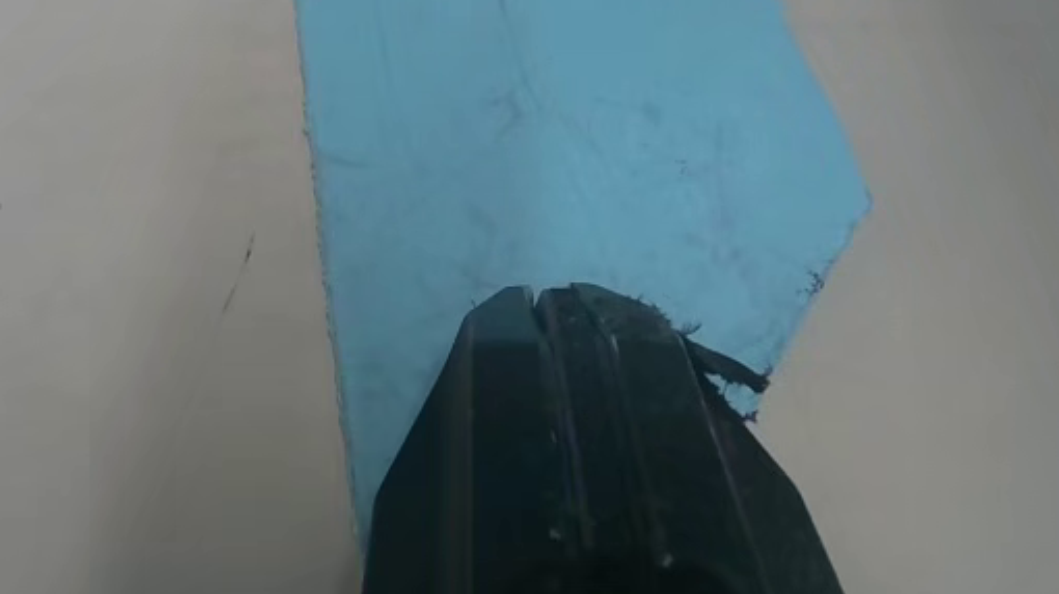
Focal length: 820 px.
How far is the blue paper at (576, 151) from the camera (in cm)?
11.5
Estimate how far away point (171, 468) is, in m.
0.107
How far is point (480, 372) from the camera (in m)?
0.069
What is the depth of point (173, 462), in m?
0.107
